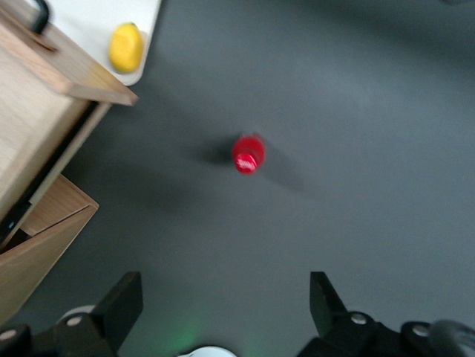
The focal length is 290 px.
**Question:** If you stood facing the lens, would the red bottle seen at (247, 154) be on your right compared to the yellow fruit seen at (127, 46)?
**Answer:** no

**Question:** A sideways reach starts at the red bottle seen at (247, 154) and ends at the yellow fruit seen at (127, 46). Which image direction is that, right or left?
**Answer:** left

